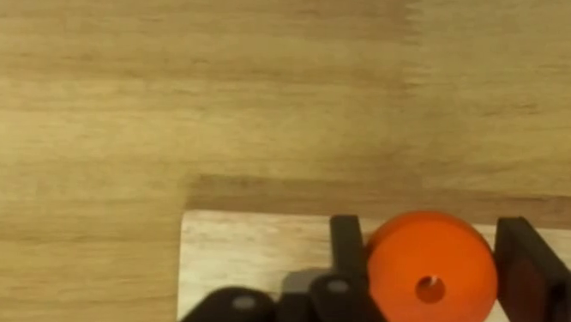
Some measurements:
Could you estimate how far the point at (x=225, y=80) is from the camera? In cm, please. Estimated at 19.0 cm.
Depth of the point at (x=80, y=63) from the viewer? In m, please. That's 0.187 m.
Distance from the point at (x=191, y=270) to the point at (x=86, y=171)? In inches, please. Estimated: 1.7 in.
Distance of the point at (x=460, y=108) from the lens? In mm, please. That's 197 mm.
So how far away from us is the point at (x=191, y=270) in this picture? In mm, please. The camera is 188 mm from the point at (x=191, y=270).
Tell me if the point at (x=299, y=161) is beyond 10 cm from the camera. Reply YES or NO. YES
